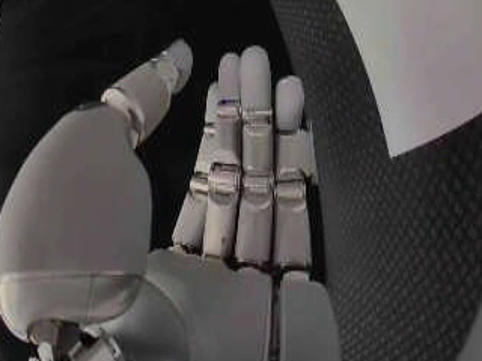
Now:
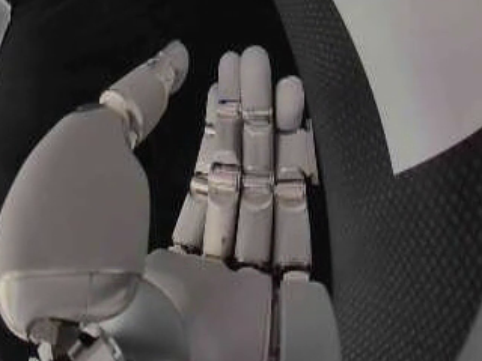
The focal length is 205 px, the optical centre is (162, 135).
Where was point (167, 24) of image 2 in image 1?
[156, 12]
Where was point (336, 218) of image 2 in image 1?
[330, 205]
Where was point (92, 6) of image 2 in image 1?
out of view
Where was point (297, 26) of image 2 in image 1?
[285, 3]
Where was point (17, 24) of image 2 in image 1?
[4, 20]
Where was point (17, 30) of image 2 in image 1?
[4, 26]
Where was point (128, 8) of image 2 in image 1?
out of view
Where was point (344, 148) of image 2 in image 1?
[337, 131]
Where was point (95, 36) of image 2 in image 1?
[83, 26]
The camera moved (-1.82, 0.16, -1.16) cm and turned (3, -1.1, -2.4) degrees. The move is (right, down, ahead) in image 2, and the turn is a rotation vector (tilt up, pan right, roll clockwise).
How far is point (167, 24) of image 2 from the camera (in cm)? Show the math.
Same point in image 1: (156, 12)
Lens distortion: too large to triangulate
Depth ≈ 81.9 cm
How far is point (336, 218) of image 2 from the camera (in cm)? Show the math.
Same point in image 1: (330, 205)
Lens distortion: too large to triangulate
Depth ≈ 20.6 cm
